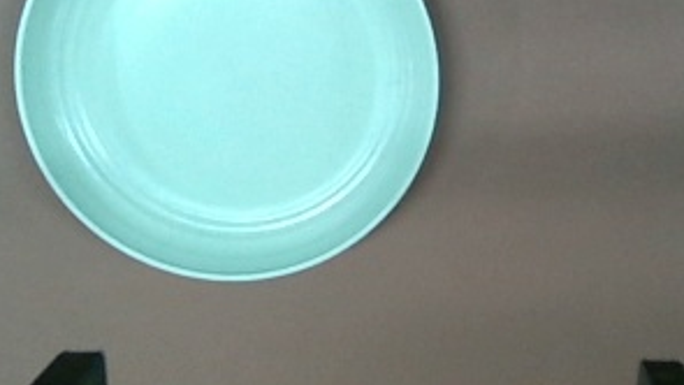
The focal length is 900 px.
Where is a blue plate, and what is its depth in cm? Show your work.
Pixel: (230, 63)
Edges: (17, 74), (437, 74)
Span in the image = 437 − 17 = 420 px
Physical span ≈ 19.8 cm
Depth = focal length × physical span ÷ span in the image = 900 × 19.8 ÷ 420 = 42.4 cm
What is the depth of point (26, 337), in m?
0.47
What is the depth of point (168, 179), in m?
0.46
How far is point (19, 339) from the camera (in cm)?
46.9
